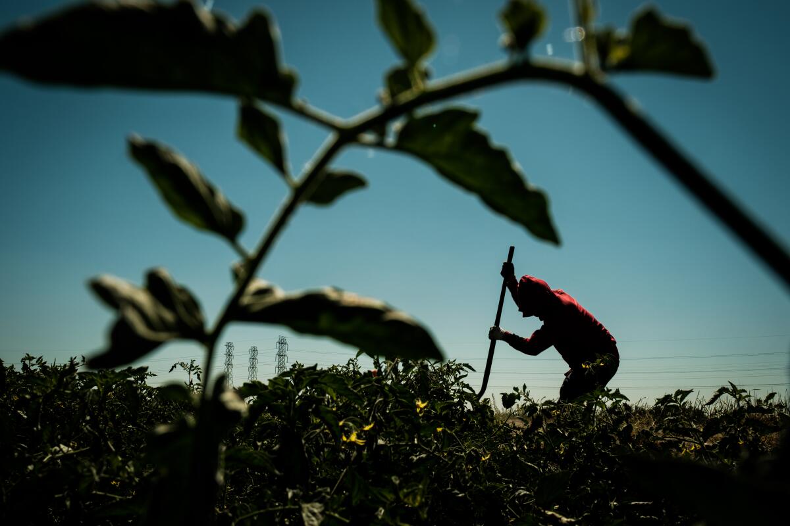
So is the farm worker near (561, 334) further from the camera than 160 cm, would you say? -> yep
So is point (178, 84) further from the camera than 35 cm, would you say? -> yep
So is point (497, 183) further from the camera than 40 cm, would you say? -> yep
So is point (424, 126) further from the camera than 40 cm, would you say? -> yep
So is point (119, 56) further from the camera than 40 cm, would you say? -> yep
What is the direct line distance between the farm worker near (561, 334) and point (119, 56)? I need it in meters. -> 3.513 m
